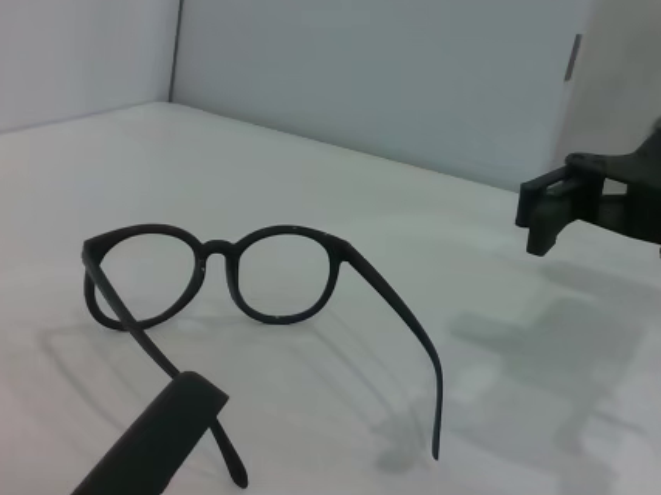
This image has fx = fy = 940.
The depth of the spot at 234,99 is 38.6 inches.
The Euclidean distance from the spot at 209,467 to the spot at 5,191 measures 13.5 inches.
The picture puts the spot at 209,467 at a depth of 15.0 inches.
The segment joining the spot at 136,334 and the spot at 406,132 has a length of 22.7 inches.
